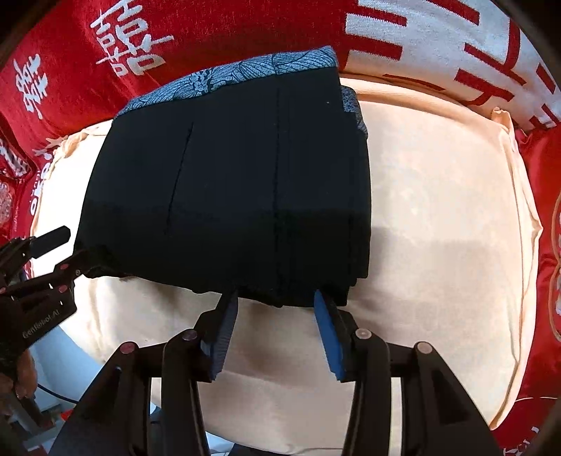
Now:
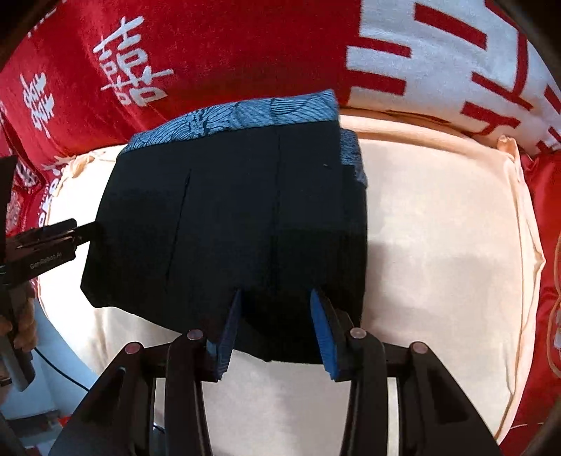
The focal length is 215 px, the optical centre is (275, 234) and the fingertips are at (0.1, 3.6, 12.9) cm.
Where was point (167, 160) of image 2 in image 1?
[167, 120]
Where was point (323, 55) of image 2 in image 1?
[323, 20]
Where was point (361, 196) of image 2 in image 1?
[362, 147]
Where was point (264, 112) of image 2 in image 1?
[265, 63]
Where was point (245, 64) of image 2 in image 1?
[245, 29]
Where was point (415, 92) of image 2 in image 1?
[410, 57]
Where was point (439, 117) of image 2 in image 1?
[434, 83]
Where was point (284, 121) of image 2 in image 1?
[286, 70]
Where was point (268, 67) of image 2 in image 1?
[268, 31]
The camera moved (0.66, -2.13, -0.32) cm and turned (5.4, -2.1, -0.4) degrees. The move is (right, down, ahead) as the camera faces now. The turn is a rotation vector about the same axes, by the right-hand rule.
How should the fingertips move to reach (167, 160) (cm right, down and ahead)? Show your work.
In image 1: (167, 120)
Lens distortion: too large to triangulate
Depth by eye ≈ 16.0 cm
Right of the camera ≈ -9.3 cm
Down from the camera ≈ -6.4 cm
Offset = (right, down, depth) - fingertips = (-9.3, -6.4, 16.0) - (0.1, 3.6, 12.9) = (-9.4, -10.0, 3.1) cm
Is that point where the fingertips would close? no
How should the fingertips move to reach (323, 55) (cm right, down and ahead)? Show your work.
In image 1: (323, 20)
Lens distortion: too large to triangulate
Depth by eye ≈ 12.1 cm
Right of the camera ≈ 3.7 cm
Down from the camera ≈ -14.0 cm
Offset = (right, down, depth) - fingertips = (3.7, -14.0, 12.1) - (0.1, 3.6, 12.9) = (3.6, -17.6, -0.8) cm
Is that point where the fingertips would close? no
